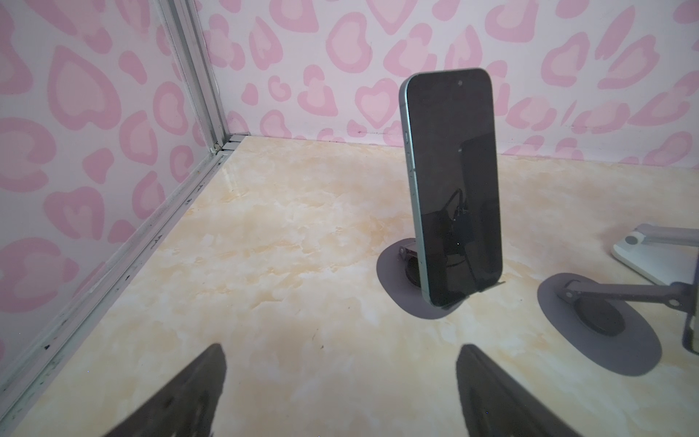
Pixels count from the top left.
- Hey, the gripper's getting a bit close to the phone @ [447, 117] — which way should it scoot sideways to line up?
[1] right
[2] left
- 1
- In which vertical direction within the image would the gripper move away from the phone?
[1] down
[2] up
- 1
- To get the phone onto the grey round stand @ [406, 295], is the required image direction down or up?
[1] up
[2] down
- 2
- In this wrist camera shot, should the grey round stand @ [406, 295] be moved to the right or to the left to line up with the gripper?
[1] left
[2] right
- 1
